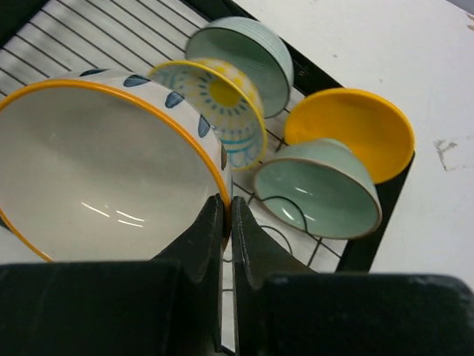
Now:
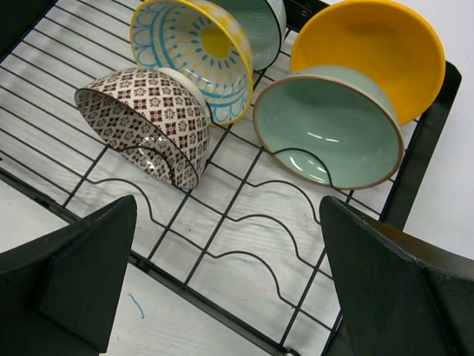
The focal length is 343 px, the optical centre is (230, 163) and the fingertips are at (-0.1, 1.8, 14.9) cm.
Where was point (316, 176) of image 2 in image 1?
[294, 222]
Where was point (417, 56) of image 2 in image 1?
[391, 133]
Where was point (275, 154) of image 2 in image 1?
[263, 201]
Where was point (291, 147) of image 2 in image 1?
[278, 195]
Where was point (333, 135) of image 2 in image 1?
[316, 192]
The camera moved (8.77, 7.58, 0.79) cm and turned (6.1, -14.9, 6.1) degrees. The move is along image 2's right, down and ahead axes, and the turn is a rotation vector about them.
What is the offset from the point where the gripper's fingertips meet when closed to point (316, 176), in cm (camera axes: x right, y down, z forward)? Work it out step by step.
In image 1: (294, 222)
Lens distortion: small
With the camera's turn undone = (294, 222) rotated by (-6.1, 14.9, -6.1) degrees = (405, 255)
Parallax in x = 405 − 316 = 89 px
Pixels from centre = 405 − 230 = 175 px
Depth = (focal length × move right − pixels from centre × move ahead) / parallax = (343 × 8.77 − 175 × 0.79) / 89 = (3008.11 − 138.25) / 89 = 2869.86 / 89 = 32.2 cm
Right of the camera = (x − centre x) × depth / focal length = (316 − 230) × 32.2 / 343 = 8.1 cm
Down from the camera = (y − centre y) × depth / focal length = (176 − 163) × 32.2 / 343 = 1.2 cm
From the fingertips = (right, down, depth) − fingertips = (8.1, 1.2, 32.2) − (-0.1, 1.8, 14.9) = (8.2, -0.6, 17.3) cm
Would closing now pinch that exact spot? no
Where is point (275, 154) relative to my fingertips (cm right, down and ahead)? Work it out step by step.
In image 1: (263, 201)
Lens distortion: small
With the camera's turn undone = (263, 201) rotated by (-6.1, 14.9, -6.1) degrees = (365, 233)
Parallax in x = 365 − 275 = 90 px
Pixels from centre = 365 − 230 = 135 px
Depth = (focal length × move right − pixels from centre × move ahead) / parallax = (343 × 8.77 − 135 × 0.79) / 90 = (3008.11 − 106.65) / 90 = 2901.46 / 90 = 32.2 cm
Right of the camera = (x − centre x) × depth / focal length = (275 − 230) × 32.2 / 343 = 4.2 cm
Down from the camera = (y − centre y) × depth / focal length = (154 − 163) × 32.2 / 343 = -0.8 cm
From the fingertips = (right, down, depth) − fingertips = (4.2, -0.8, 32.2) − (-0.1, 1.8, 14.9) = (4.3, -2.6, 17.3) cm
Would closing now pinch that exact spot? no
